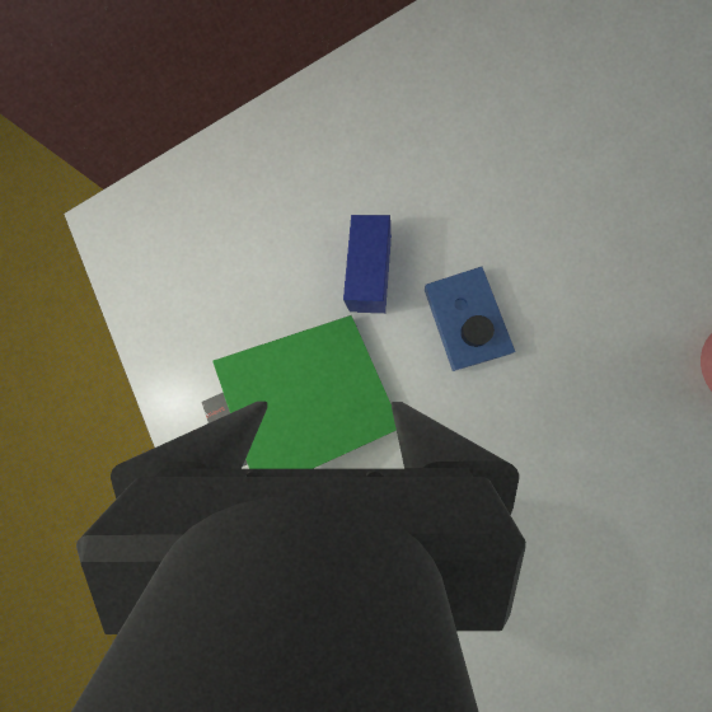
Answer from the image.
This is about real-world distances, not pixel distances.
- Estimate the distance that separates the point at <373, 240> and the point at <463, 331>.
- 11.8 cm
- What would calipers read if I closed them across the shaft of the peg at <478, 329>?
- 2.7 cm
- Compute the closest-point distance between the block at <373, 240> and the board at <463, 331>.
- 3.7 cm
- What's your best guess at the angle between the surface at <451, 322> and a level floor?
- 0 deg
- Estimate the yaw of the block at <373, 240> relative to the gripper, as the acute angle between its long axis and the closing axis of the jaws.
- 85 deg
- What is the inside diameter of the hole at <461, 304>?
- 1.2 cm
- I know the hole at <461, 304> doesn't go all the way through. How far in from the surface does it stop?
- 0.5 cm
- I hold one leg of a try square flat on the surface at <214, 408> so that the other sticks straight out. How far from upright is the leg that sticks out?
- 0 deg
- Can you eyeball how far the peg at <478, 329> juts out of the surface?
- 1.2 cm
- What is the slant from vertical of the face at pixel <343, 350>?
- 70 deg
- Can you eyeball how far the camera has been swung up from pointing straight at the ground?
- 11 deg
